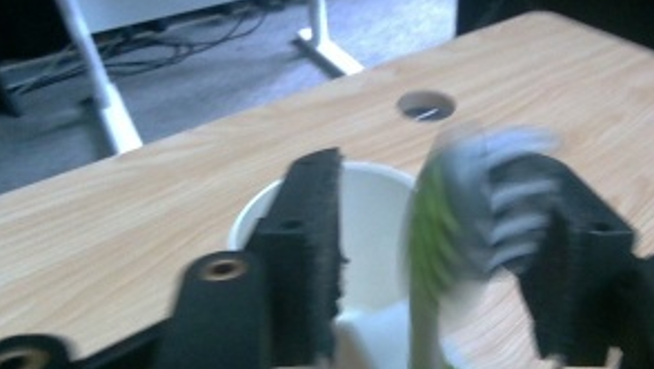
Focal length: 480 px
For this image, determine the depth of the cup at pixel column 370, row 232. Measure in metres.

0.211 metres.

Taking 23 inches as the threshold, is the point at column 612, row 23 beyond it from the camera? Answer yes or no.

Yes.

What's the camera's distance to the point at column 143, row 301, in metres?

0.275 metres.

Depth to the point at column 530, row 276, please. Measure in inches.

3.5 inches.

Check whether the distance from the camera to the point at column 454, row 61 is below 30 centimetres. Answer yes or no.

No.

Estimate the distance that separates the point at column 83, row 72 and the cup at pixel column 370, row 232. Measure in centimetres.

190.0 centimetres.

